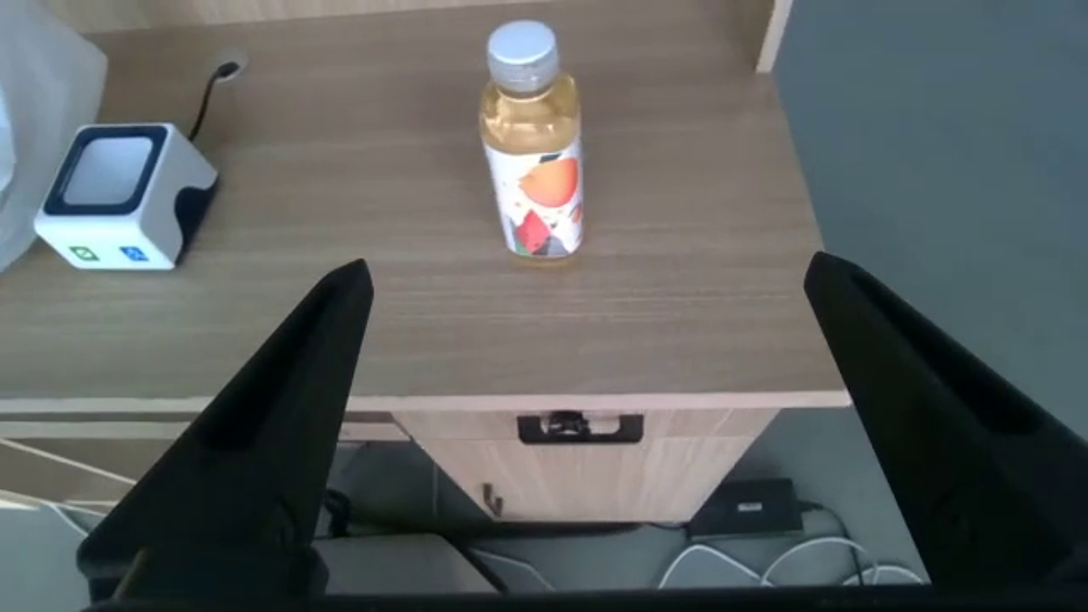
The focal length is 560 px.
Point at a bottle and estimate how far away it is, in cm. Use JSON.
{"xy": [531, 113], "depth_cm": 31.8}
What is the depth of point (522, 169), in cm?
34.5
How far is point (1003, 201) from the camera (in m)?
1.30
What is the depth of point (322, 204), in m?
0.49
